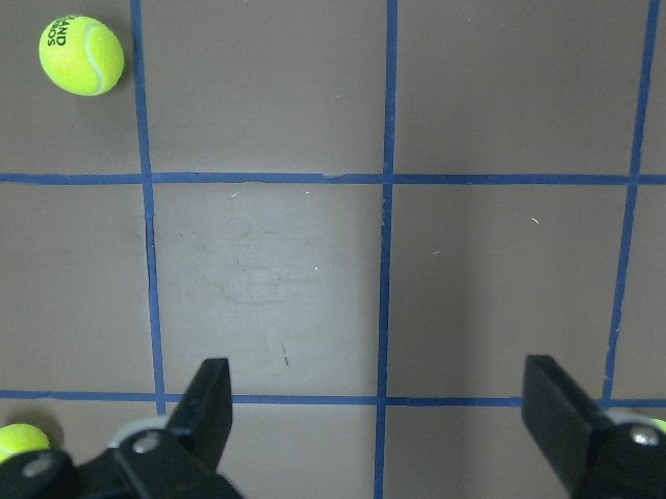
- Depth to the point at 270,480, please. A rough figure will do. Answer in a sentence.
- The distance from the camera to the point at 270,480 is 55 centimetres.
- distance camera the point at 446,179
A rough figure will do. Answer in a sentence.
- The distance from the camera to the point at 446,179 comes out to 48 centimetres.
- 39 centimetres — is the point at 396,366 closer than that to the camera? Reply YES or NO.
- NO
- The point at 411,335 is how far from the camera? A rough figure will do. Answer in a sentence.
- From the viewpoint of this photo, the point at 411,335 is 51 centimetres away.
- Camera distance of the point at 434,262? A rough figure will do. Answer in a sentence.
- The point at 434,262 lies at roughly 49 centimetres from the camera.
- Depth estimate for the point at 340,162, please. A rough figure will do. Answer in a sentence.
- The point at 340,162 lies at roughly 48 centimetres from the camera.
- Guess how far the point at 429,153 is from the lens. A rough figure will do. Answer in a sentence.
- Judging by eye, the point at 429,153 is 47 centimetres from the camera.
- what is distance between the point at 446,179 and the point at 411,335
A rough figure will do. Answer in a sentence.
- Between the point at 446,179 and the point at 411,335, the distance is 16 centimetres.
